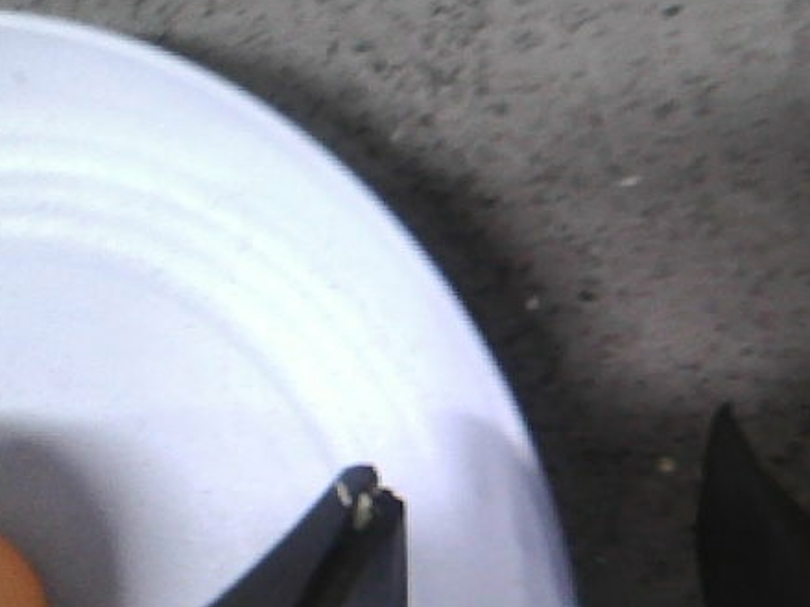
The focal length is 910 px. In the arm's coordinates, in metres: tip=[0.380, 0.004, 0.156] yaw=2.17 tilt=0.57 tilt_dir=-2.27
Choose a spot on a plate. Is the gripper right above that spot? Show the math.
Plate: at (194, 325)
Where the gripper would land: (560, 521)
Offset right in the picture ~ -0.070 m
Offset up in the picture ~ 0.034 m
Picture right, in the arm's axes = (cos(yaw), sin(yaw)) = (cos(2.17), sin(2.17)) = (-0.564, 0.826)
Picture up, in the arm's axes = (-sin(yaw), cos(yaw)) = (-0.826, -0.564)
Move = offset right * picture right + offset up * picture up = -0.070 * (-0.564, 0.826) + 0.034 * (-0.826, -0.564) = (0.011, -0.077) m
New position = tip + move = (0.380, 0.004) + (0.011, -0.077) = (0.391, -0.073) m
Length of the move = sqrt(0.011**2 + (-0.077)**2) = 0.078 m
Lined up (within 0.02 m)? 0.078 >= 0.02, so no
